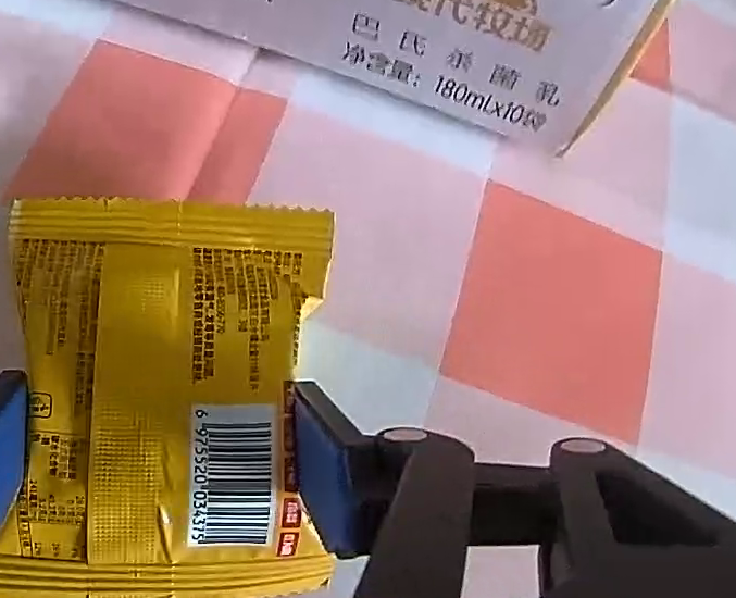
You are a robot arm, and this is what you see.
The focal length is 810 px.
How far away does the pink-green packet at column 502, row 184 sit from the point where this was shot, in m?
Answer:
No pink-green packet in view.
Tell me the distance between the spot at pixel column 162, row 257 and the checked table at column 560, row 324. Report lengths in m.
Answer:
0.102
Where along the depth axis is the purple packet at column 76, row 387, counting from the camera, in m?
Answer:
Purple packet not visible.
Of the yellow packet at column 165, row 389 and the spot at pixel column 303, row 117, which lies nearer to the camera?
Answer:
yellow packet at column 165, row 389
